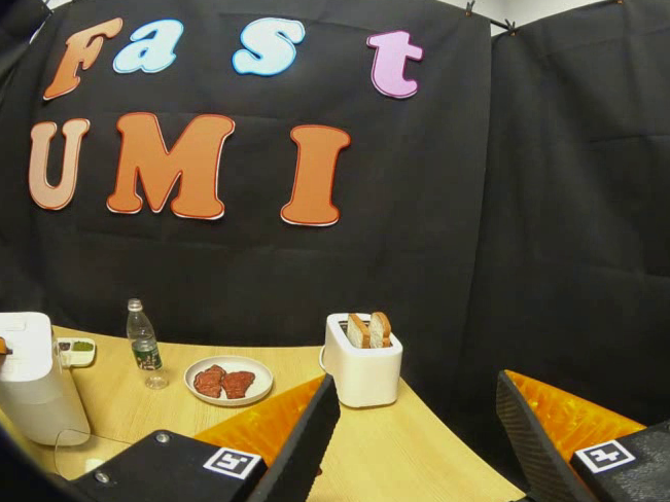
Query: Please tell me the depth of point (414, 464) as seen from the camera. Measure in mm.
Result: 400 mm
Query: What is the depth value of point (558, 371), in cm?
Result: 63.4 cm
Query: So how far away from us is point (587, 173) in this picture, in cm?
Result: 62.3 cm
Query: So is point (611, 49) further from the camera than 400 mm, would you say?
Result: yes
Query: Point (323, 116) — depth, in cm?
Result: 85.0 cm
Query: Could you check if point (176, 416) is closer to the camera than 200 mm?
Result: no
